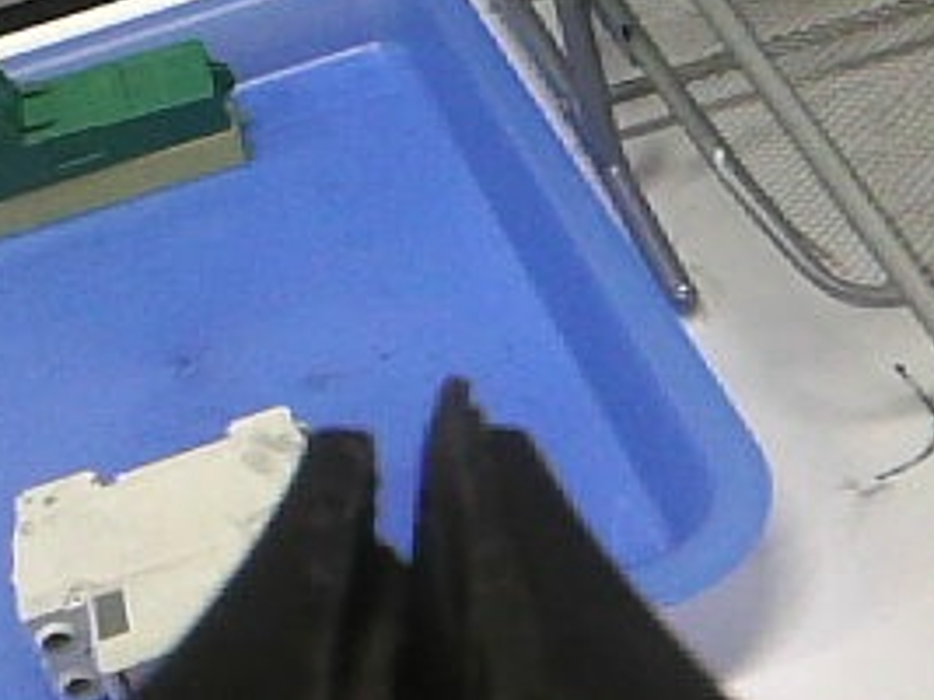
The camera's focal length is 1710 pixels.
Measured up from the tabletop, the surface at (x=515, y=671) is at 0.269 m.
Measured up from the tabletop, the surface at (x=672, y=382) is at 0.029 m.
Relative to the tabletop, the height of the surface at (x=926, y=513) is 0.000 m.
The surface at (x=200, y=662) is 0.271 m above the tabletop.
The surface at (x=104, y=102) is 0.032 m above the tabletop.
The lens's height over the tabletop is 0.339 m.
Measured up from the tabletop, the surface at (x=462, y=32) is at 0.026 m.
